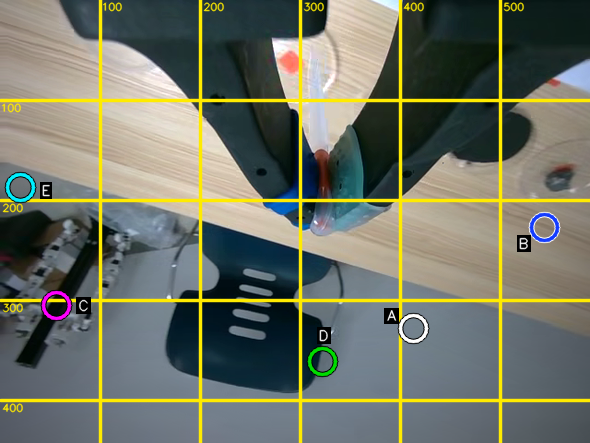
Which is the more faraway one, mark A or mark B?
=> Mark A.
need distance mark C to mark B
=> 169.7 cm.
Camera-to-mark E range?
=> 170.1 cm.
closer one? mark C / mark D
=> Mark D.
